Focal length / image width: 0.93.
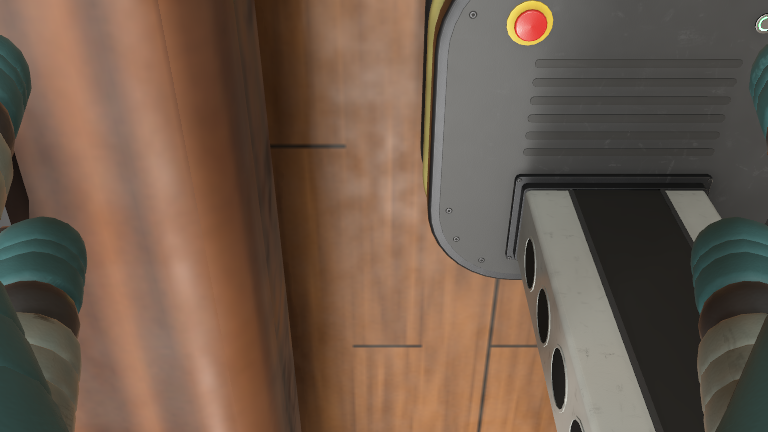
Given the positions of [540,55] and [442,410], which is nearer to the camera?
[540,55]

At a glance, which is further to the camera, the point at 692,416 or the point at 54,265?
the point at 692,416

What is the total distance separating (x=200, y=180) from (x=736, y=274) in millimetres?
187

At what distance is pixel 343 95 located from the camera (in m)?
1.061

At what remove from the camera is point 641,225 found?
2.579ft

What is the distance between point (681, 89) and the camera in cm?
78.5

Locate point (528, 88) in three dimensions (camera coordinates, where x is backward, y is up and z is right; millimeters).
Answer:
(-785, 139, 158)

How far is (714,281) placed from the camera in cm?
12.4

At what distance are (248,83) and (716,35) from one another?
1.952 feet

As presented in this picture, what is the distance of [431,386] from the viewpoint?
144.6 centimetres

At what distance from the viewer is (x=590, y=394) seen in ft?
1.964

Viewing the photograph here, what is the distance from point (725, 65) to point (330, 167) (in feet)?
1.925

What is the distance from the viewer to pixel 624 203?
2.689 feet

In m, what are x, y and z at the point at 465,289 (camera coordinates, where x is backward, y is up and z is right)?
(-1.290, -0.132, 0.146)

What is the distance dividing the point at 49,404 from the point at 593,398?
0.589 meters

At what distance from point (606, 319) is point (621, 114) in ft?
0.837

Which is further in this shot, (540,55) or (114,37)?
(540,55)

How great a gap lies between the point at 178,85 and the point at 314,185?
92.2 cm

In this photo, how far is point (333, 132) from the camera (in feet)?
3.604

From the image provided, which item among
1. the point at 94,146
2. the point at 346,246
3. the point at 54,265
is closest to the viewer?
the point at 54,265

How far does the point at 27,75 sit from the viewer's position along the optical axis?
0.115m

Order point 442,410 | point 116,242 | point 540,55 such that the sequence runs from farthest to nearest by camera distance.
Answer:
point 442,410
point 540,55
point 116,242

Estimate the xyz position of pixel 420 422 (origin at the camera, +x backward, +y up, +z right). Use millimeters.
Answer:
(-1513, -434, 77)
